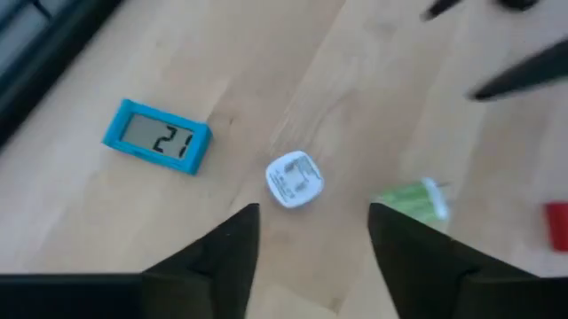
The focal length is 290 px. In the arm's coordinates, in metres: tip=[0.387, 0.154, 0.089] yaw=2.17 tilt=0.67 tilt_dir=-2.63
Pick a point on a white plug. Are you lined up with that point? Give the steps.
White plug: at (295, 180)
Where the gripper would land if lowered straight down: (293, 232)
Gap right in the picture ≈ -0.002 m
Gap up in the picture ≈ 0.027 m
Picture right, in the arm's axes = (cos(yaw), sin(yaw)) = (cos(2.17), sin(2.17)) = (-0.564, 0.826)
Picture up, in the arm's axes = (-sin(yaw), cos(yaw)) = (-0.826, -0.564)
Move = gap right × picture right + gap up × picture up = -0.002 × (-0.564, 0.826) + 0.027 × (-0.826, -0.564) = (-0.021, -0.017) m
New position = tip + move = (0.387, 0.154) + (-0.021, -0.017) = (0.366, 0.137) m
Length of the move = √((-0.021)² + (-0.017)²) = 0.027 m
Lined up (within 0.02 m)? 0.027 ≥ 0.02, so no
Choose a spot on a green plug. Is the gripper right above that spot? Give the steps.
Green plug: at (412, 199)
Where the gripper would land if lowered straight down: (293, 232)
Gap right in the picture ≈ 0.069 m
Gap up in the picture ≈ 0.016 m
Picture right, in the arm's axes = (cos(yaw), sin(yaw)) = (cos(2.17), sin(2.17)) = (-0.564, 0.826)
Picture up, in the arm's axes = (-sin(yaw), cos(yaw)) = (-0.826, -0.564)
Move = gap right × picture right + gap up × picture up = 0.069 × (-0.564, 0.826) + 0.016 × (-0.826, -0.564) = (-0.052, 0.048) m
New position = tip + move = (0.387, 0.154) + (-0.052, 0.048) = (0.335, 0.202) m
Length of the move = √((-0.052)² + 0.048²) = 0.071 m
Lined up (within 0.02 m)? 0.071 ≥ 0.02, so no
